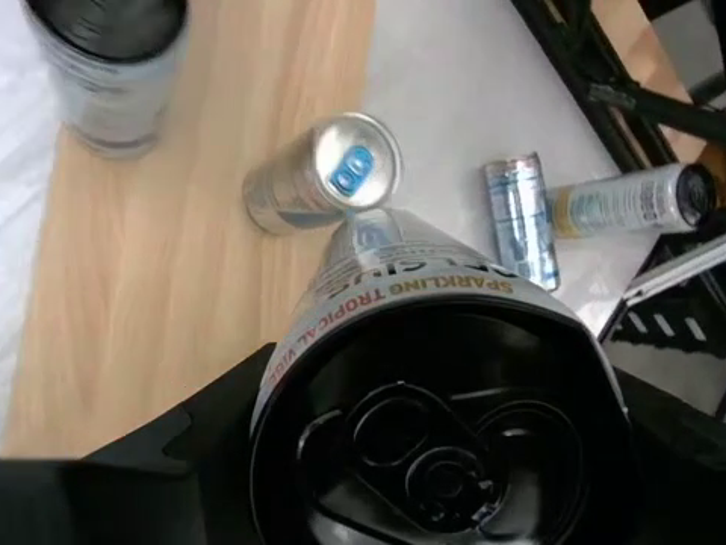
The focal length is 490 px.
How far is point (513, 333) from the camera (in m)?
0.071
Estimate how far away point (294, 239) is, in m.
0.368
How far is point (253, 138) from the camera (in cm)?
35.4
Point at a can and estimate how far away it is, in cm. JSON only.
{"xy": [330, 176], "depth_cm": 23.4}
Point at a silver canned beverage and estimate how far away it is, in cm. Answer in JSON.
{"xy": [660, 199], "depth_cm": 40.0}
